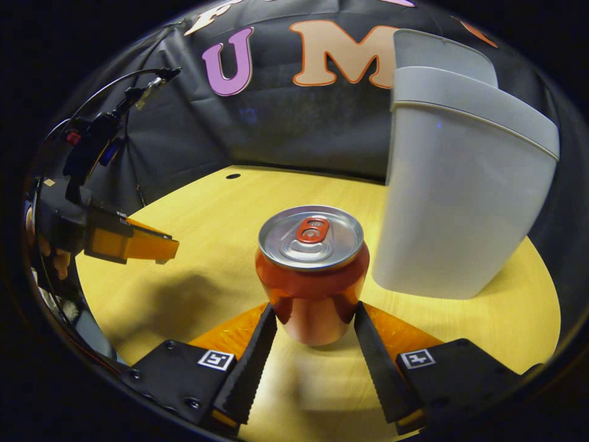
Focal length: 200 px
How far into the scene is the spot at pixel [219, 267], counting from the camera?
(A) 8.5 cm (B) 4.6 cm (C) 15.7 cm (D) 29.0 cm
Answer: D
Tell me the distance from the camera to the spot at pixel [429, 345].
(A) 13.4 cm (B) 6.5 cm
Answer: B
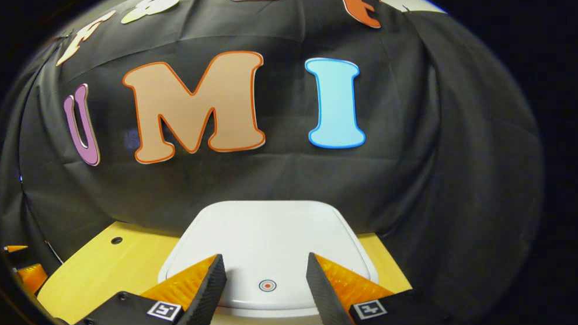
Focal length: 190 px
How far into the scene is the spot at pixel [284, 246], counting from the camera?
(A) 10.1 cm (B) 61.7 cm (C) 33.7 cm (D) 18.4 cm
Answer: D
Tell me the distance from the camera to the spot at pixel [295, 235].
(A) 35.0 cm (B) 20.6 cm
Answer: B
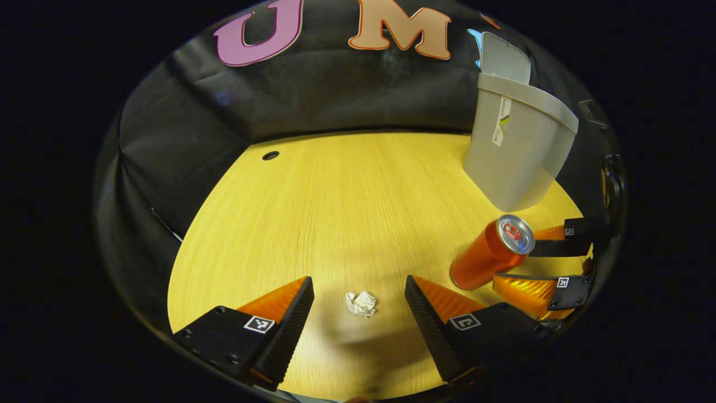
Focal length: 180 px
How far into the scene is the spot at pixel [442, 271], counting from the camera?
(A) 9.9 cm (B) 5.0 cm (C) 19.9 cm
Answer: C
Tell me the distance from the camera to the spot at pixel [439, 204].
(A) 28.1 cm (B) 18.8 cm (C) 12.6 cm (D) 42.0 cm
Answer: A
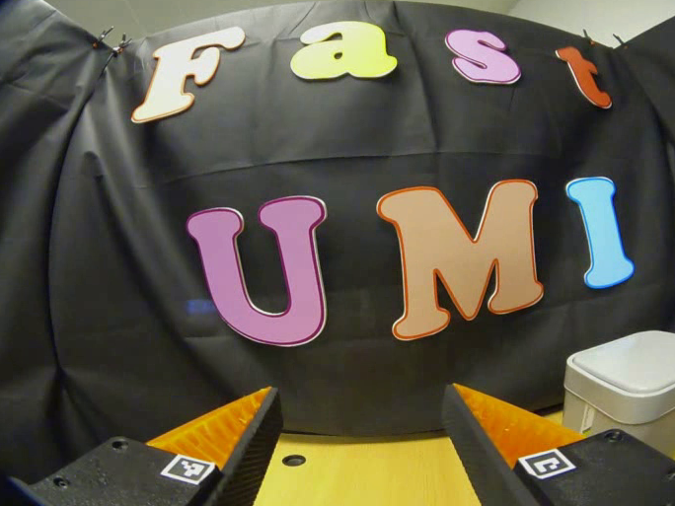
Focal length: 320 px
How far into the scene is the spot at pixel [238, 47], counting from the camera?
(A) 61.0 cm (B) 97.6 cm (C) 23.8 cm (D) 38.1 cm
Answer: A
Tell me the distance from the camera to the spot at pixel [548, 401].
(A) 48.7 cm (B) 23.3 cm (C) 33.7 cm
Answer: A
